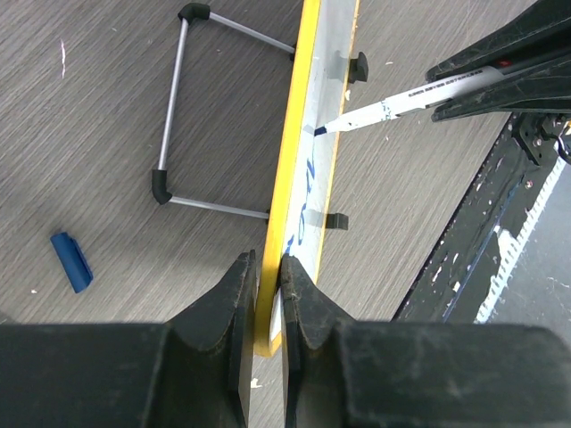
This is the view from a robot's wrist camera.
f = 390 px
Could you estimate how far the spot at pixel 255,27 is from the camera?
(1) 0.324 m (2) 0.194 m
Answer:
(1)
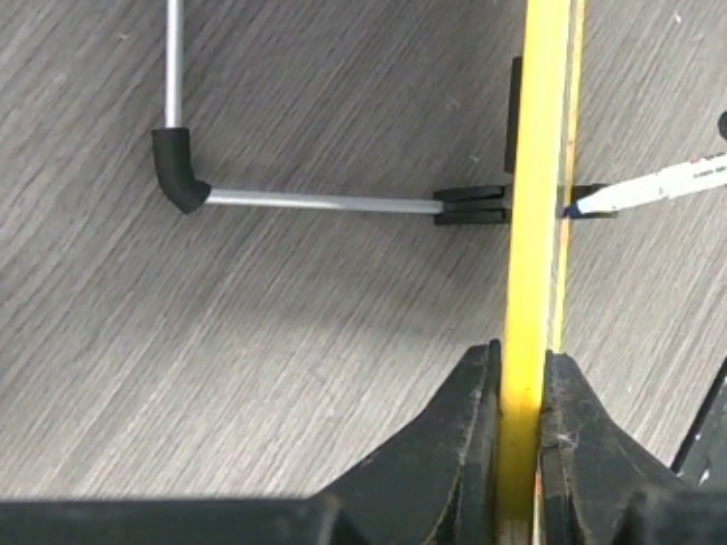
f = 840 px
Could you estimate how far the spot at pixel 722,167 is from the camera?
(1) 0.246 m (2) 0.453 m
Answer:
(1)
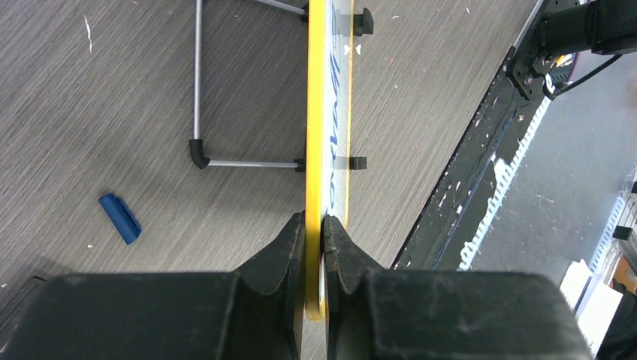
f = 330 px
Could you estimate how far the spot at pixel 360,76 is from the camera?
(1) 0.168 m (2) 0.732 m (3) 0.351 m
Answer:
(3)
